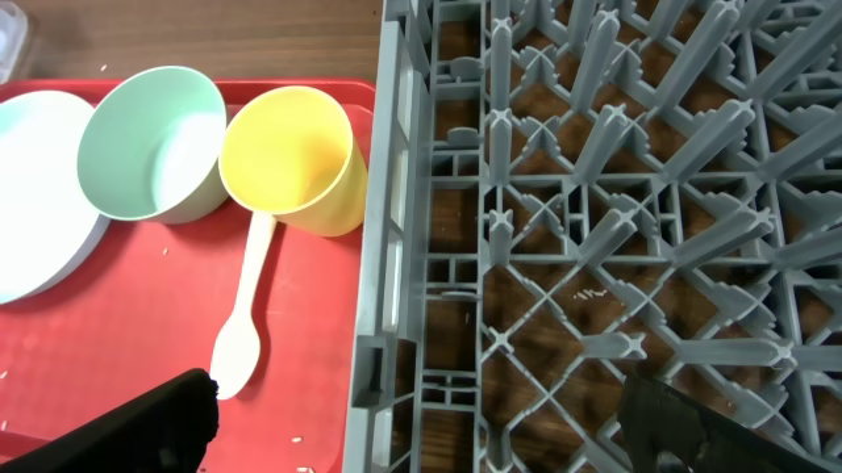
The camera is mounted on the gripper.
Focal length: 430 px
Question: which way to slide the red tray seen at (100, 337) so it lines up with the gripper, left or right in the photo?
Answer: right

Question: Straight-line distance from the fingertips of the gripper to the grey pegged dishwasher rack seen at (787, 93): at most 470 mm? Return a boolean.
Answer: true

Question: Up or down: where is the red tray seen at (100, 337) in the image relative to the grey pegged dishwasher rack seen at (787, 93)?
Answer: down

